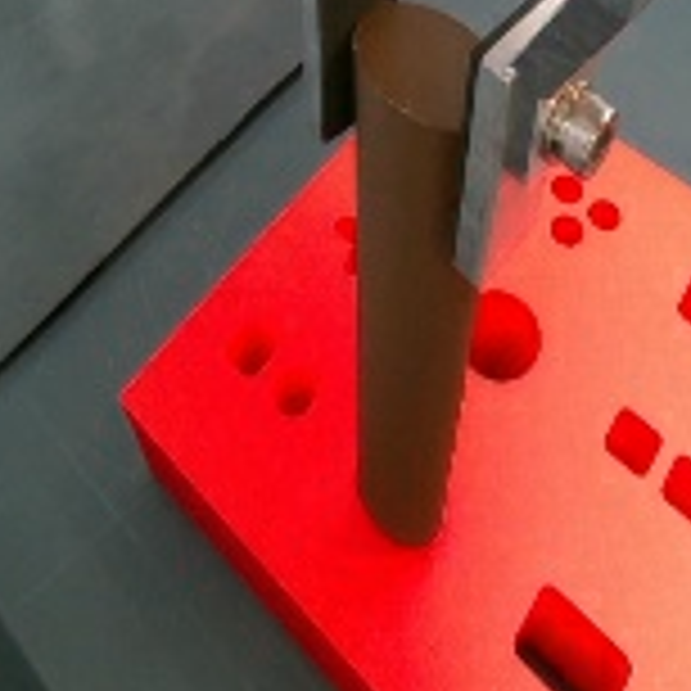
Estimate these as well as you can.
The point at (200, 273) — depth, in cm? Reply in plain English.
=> The point at (200, 273) sits about 38 centimetres away.
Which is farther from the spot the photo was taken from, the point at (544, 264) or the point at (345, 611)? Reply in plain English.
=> The farther one is the point at (544, 264).
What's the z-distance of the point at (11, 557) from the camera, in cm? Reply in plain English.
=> The depth is 32 centimetres.
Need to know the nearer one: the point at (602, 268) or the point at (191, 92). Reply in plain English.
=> Looks like the point at (602, 268).
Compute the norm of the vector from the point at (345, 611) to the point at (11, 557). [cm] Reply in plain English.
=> My estimate is 16 centimetres.
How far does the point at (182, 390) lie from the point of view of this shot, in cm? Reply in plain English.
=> That's 29 centimetres.
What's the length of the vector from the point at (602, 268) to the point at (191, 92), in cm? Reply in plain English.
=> I'd say 24 centimetres.
